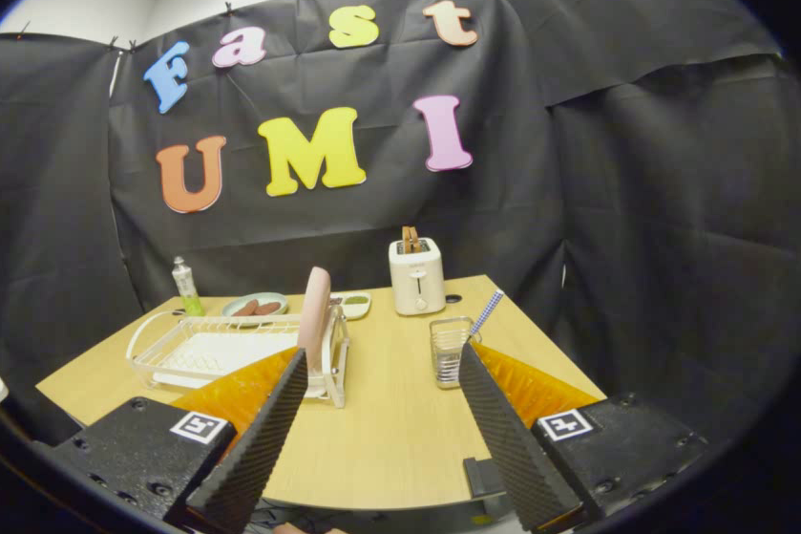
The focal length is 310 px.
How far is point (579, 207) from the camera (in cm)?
92.4
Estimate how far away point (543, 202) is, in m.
1.017
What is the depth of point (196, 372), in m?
0.375
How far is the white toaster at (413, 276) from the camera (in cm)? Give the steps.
Physical size ~ 12.0 cm
Opposite edges: (390, 279), (442, 273)
Size in pixels = sqrt((442 - 390)**2 + (279 - 273)**2) = 52 px
Distance = focal length * physical size / size in pixels = 310 * 12.0 / 52 = 71.5 cm
